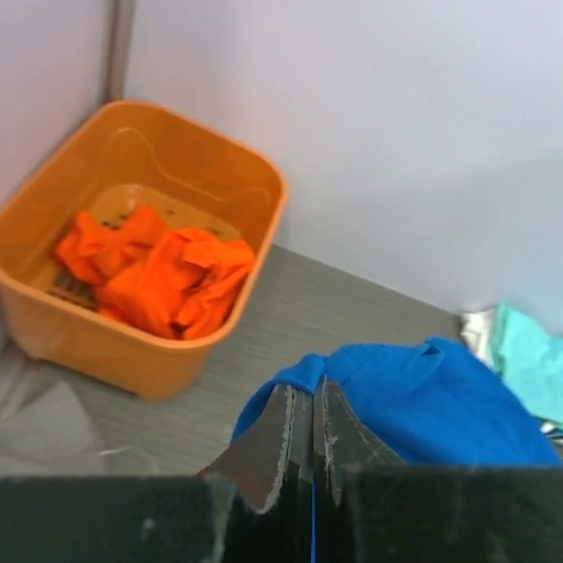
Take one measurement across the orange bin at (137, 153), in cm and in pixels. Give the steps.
Actual size ≈ 27.4 cm
Opposite edges: (15, 195), (247, 300)
Size in the image = √((247 − 15)² + (300 − 195)²) = 255 px
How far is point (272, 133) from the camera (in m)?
0.764
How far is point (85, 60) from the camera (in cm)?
62.6
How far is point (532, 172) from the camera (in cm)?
76.2
